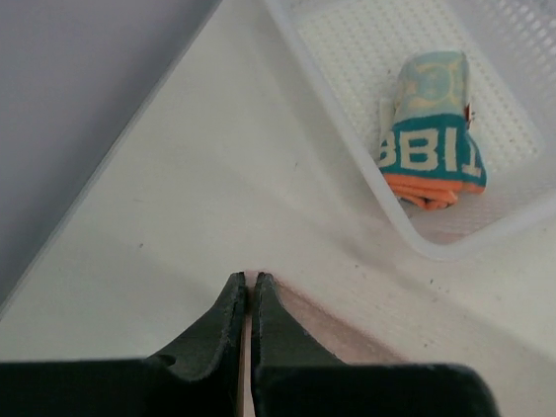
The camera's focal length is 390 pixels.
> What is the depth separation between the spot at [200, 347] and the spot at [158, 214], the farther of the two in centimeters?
around 32.4 centimeters
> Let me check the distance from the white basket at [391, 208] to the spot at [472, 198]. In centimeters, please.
around 14.6 centimeters
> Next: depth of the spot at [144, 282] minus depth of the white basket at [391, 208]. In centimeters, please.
around 8.8 centimeters
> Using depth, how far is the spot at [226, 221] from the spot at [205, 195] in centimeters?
around 3.7 centimeters
